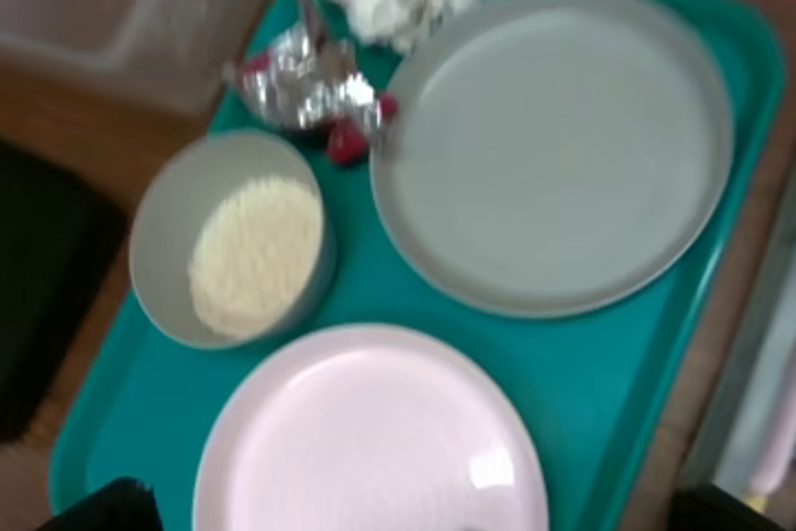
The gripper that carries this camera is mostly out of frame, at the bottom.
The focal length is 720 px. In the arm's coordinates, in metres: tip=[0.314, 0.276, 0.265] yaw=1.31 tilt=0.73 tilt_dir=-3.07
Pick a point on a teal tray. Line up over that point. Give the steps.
Teal tray: at (588, 400)
Where the gripper would land: (570, 465)
Offset right in the image ≈ 0.010 m
Offset up in the image ≈ 0.031 m
Image right, in the arm's axes = (cos(yaw), sin(yaw)) = (cos(1.31), sin(1.31)) = (0.258, 0.966)
Image up, in the arm's axes = (-sin(yaw), cos(yaw)) = (-0.966, 0.258)
Move = offset right * image right + offset up * image up = 0.010 * (0.258, 0.966) + 0.031 * (-0.966, 0.258) = (-0.027, 0.018) m
Target = tip + move = (0.314, 0.276) + (-0.027, 0.018) = (0.287, 0.294) m
Length of the move = sqrt((-0.027)^2 + 0.018^2) = 0.032 m
Already lined up (within 0.02 m)? 0.032 >= 0.02, so no
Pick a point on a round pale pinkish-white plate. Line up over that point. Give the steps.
Round pale pinkish-white plate: at (369, 470)
Where the gripper would land: (570, 465)
Offset right in the image ≈ -0.102 m
Offset up in the image ≈ -0.005 m
Image right, in the arm's axes = (cos(yaw), sin(yaw)) = (cos(1.31), sin(1.31)) = (0.258, 0.966)
Image up, in the arm's axes = (-sin(yaw), cos(yaw)) = (-0.966, 0.258)
Move = offset right * image right + offset up * image up = -0.102 * (0.258, 0.966) + (-0.005) * (-0.966, 0.258) = (-0.021, -0.100) m
Target = tip + move = (0.314, 0.276) + (-0.021, -0.100) = (0.293, 0.176) m
Length of the move = sqrt((-0.021)^2 + (-0.100)^2) = 0.102 m
Already lined up (within 0.02 m)? 0.102 >= 0.02, so no
